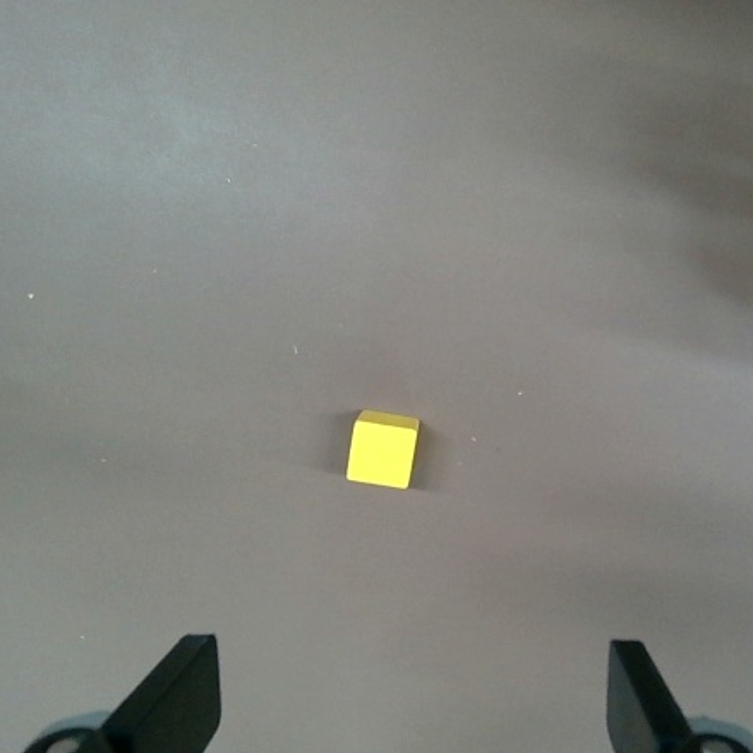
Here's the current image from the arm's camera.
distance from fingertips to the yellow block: 36.9 centimeters
